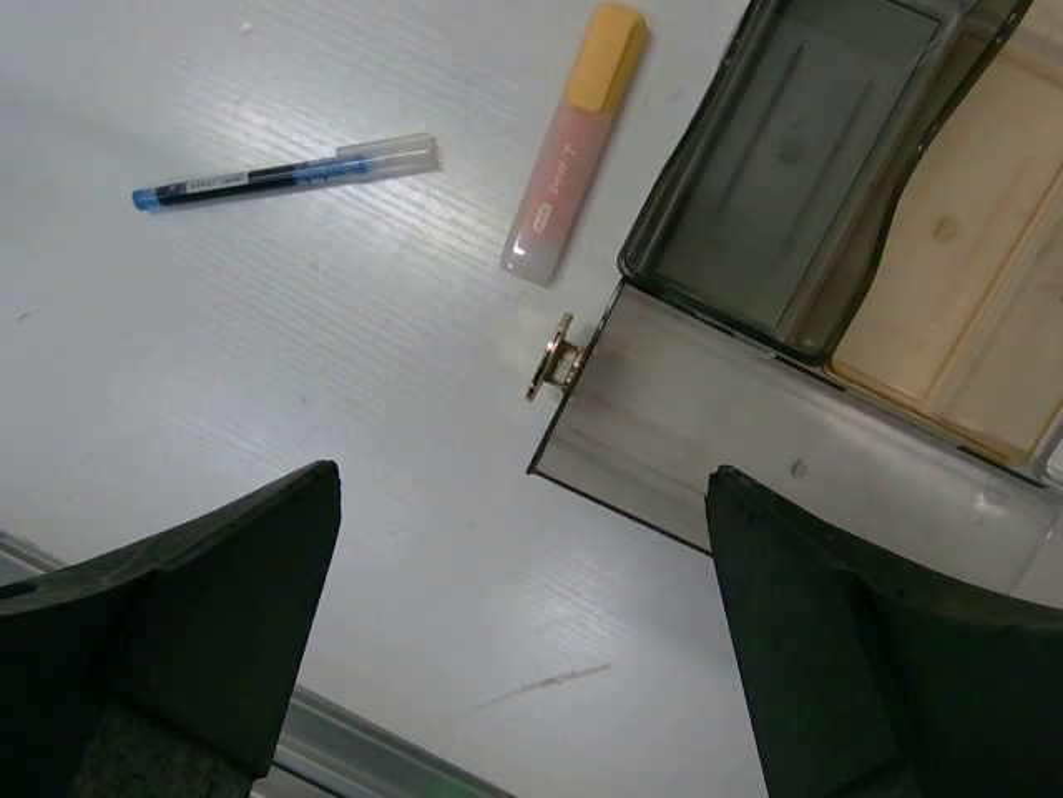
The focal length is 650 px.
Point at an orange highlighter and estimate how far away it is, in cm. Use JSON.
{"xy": [615, 37], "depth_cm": 26.2}
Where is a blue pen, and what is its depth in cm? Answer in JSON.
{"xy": [404, 157], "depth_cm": 29.0}
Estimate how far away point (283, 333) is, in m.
0.306
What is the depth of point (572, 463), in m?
0.303
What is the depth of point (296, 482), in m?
0.129
